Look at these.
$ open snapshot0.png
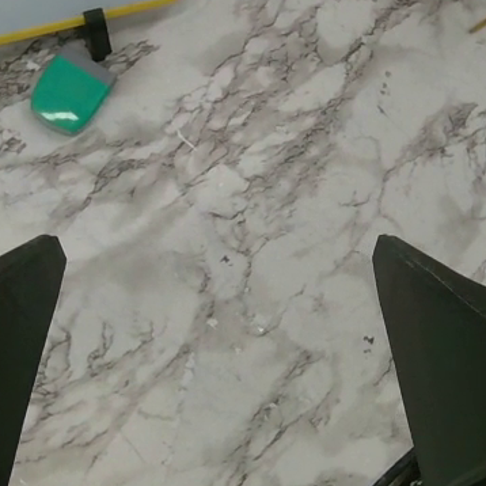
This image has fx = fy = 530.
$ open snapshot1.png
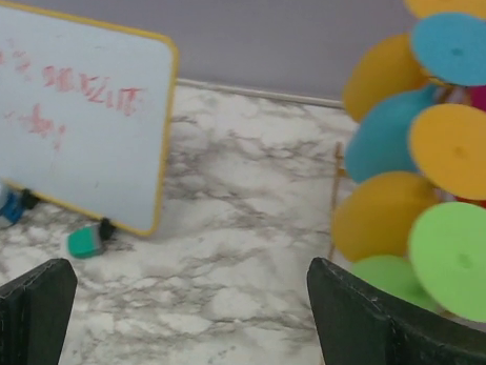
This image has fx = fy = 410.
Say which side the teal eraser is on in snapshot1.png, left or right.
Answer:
left
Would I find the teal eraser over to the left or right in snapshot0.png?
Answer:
left
